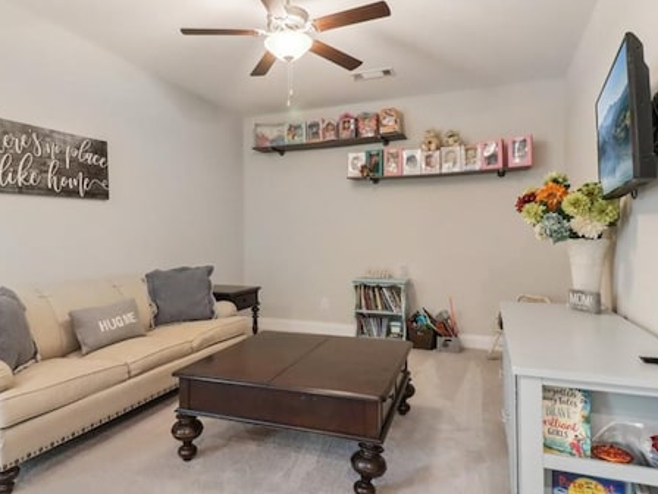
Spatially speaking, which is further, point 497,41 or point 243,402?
point 497,41

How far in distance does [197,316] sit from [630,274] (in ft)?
9.34

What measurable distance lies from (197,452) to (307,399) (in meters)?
0.74

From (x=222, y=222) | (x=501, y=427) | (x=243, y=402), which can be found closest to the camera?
(x=243, y=402)

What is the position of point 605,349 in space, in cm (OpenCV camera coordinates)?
(96, 36, 156)

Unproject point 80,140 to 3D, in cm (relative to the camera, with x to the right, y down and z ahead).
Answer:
(-189, -81, 311)

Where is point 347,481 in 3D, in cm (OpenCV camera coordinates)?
(8, 107, 194)

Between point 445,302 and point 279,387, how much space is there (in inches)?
118

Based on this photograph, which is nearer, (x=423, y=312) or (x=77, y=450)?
(x=77, y=450)

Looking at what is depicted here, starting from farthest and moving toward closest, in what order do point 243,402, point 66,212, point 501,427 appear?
point 66,212
point 501,427
point 243,402

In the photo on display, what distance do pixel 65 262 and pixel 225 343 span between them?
134 cm

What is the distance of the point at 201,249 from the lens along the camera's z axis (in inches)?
178

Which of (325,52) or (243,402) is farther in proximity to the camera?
(325,52)

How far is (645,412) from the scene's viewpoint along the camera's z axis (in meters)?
1.39

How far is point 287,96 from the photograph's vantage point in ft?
14.9

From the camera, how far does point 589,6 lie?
9.47ft

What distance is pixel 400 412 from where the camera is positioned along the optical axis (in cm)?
270

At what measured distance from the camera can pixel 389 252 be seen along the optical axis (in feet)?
15.5

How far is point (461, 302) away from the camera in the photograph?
449 centimetres

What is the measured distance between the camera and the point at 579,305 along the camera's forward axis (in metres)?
2.41

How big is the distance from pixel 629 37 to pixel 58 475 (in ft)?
9.64

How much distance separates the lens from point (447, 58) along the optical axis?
12.0 feet

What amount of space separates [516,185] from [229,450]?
11.8 feet
